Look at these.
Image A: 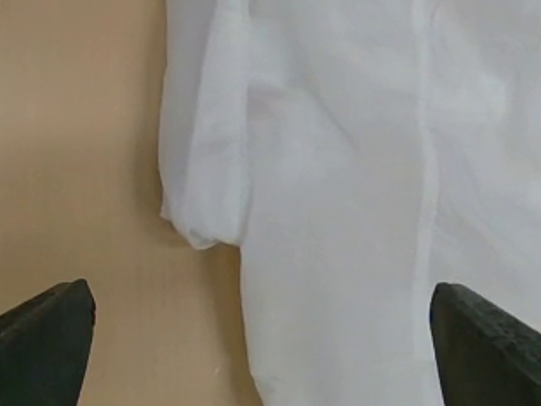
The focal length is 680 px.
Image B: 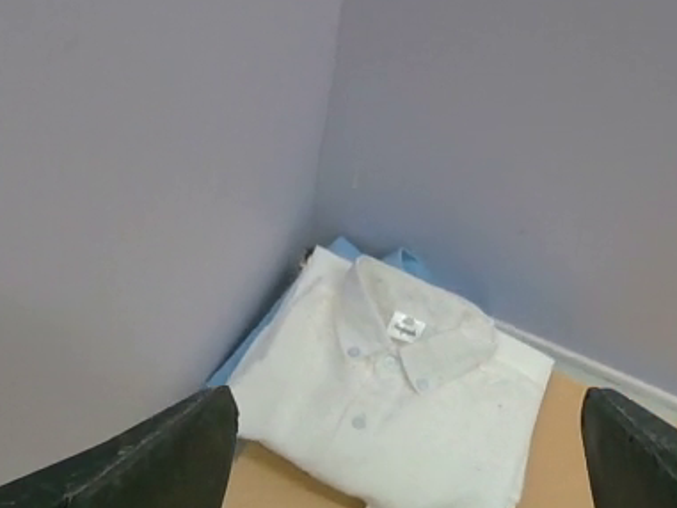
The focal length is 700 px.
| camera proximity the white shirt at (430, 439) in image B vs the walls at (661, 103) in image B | the walls |
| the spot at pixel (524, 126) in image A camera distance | 15.3 inches |
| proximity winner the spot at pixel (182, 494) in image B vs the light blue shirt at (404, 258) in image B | the spot at pixel (182, 494) in image B |
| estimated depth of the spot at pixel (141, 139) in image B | 15.2 inches |
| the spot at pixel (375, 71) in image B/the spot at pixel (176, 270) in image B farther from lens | the spot at pixel (375, 71) in image B |
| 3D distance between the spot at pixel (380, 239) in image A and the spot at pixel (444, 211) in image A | 1.6 inches |
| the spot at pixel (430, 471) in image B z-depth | 23.7 inches |
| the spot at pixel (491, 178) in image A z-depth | 15.0 inches |
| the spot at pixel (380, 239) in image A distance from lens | 14.0 inches |
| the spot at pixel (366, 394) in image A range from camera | 14.1 inches |
